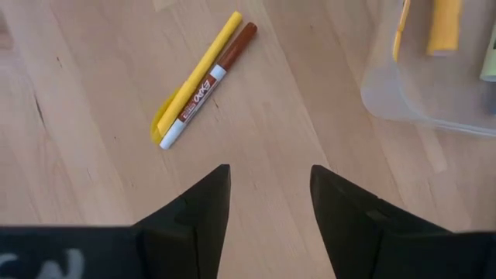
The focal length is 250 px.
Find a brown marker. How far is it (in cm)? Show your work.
Pixel: (236, 47)
Edge pixels: (161, 147), (254, 24)
Size in pixels = sqrt((254 - 161)**2 + (147 - 24)**2) = 154 px
True size ~ 13.7 cm
Depth = focal length * true size / size in pixels = 250 * 13.7 / 154 = 22.2 cm
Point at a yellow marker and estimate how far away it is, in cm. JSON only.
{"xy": [173, 105], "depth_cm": 22.3}
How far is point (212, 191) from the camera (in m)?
0.078
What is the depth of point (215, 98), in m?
0.230
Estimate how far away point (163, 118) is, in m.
0.225
